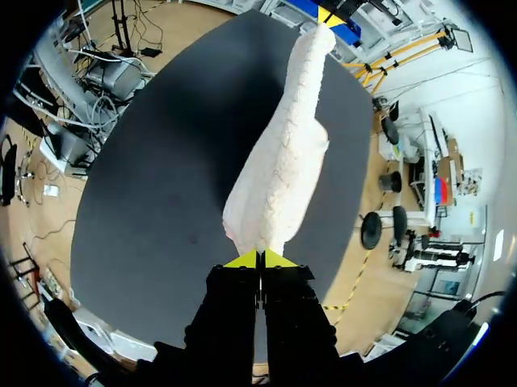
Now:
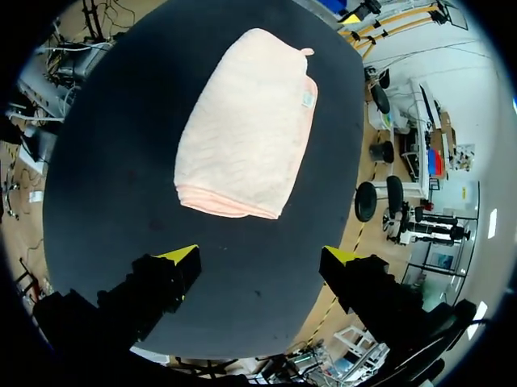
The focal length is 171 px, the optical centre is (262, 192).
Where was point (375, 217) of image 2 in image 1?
[380, 245]
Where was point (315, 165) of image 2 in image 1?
[322, 200]
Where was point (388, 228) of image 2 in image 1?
[394, 256]
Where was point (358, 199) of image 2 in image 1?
[363, 228]
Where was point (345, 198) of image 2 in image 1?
[346, 227]
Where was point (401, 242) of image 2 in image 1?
[406, 269]
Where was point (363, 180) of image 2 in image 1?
[370, 209]
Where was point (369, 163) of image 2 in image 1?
[378, 193]
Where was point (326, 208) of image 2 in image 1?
[330, 236]
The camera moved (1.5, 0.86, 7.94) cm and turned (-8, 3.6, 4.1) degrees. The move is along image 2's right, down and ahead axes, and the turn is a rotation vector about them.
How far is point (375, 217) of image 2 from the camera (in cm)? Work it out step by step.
In image 1: (380, 245)
Lens distortion: too large to triangulate
Depth by eye ≈ 177.0 cm
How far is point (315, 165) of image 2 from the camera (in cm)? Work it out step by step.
In image 1: (322, 200)
Lens distortion: small
Without the rotation = (322, 200) rotated by (8, -3.6, -4.1) degrees = (310, 172)
Parallax in y = 172 - 165 = 7 px, too small to triangulate
Depth by eye ≈ 34.6 cm
